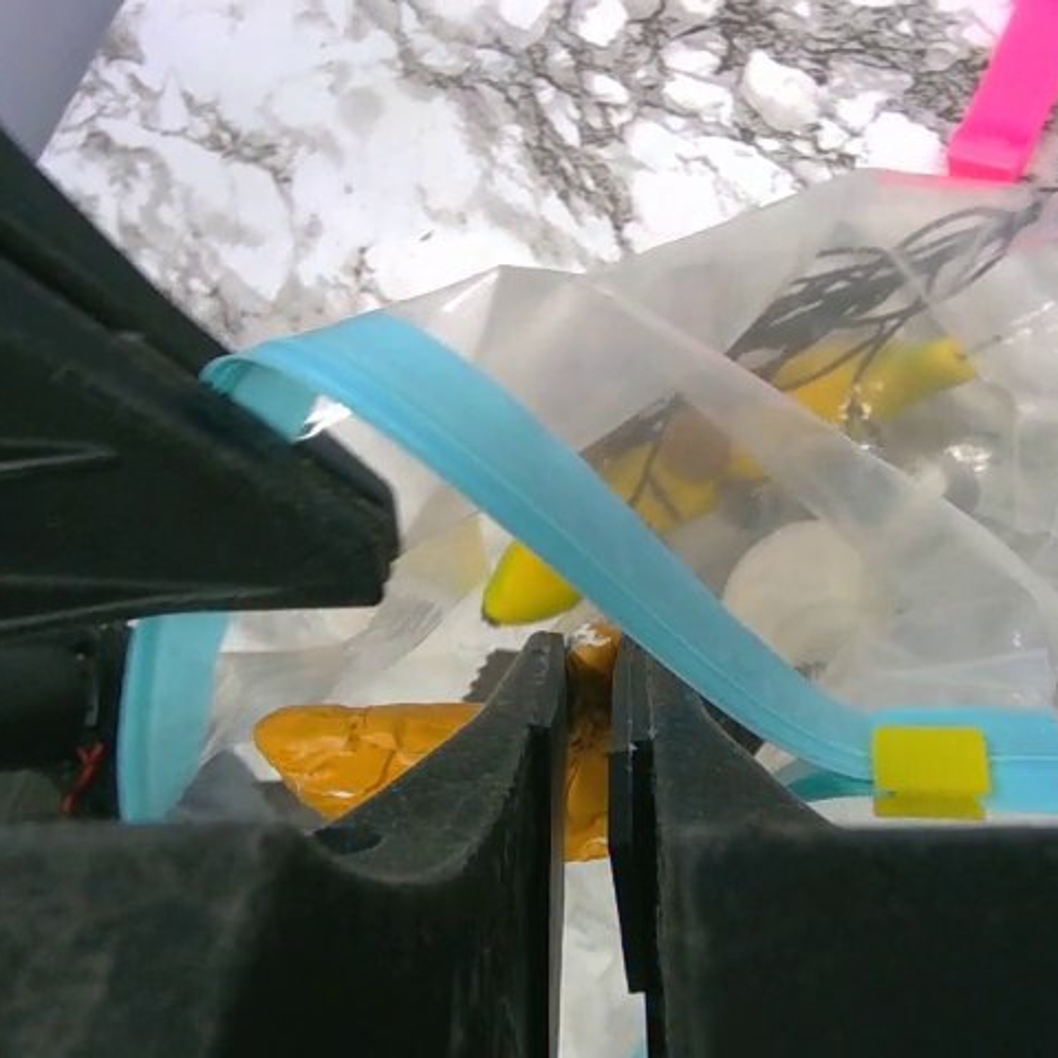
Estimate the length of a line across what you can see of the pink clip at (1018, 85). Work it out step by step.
Physical span ≈ 2.5 cm
Opposite edges: (988, 71), (1054, 102)
Span in the image = √((1054 − 988)² + (102 − 71)²) = 73 px
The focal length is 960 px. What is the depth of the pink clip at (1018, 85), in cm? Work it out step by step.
Distance from the camera = focal length × physical span / span in the image = 960 × 2.5 / 73 = 32.9 cm
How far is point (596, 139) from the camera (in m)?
0.389
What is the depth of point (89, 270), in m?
0.112
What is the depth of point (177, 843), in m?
0.034
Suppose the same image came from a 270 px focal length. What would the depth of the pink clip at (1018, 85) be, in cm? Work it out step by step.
Distance from the camera = focal length × physical span / span in the image = 270 × 2.5 / 73 = 9.2 cm
